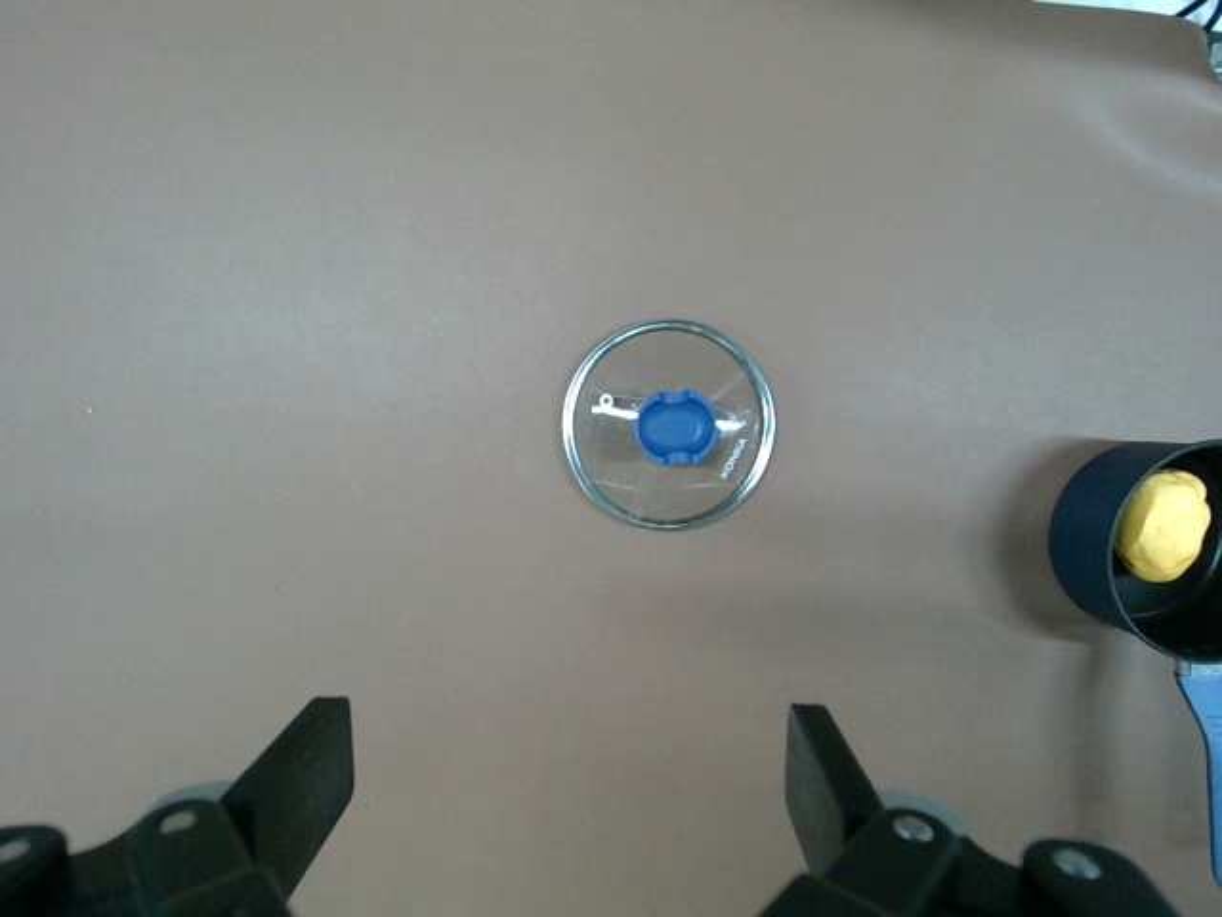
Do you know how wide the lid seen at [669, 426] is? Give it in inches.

Best guess: 6.8 inches.

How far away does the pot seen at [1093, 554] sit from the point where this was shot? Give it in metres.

Around 0.567 metres.

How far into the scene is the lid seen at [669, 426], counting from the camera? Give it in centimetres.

About 55.7 centimetres.

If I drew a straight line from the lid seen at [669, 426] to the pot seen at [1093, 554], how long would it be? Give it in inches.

Close to 13.5 inches.

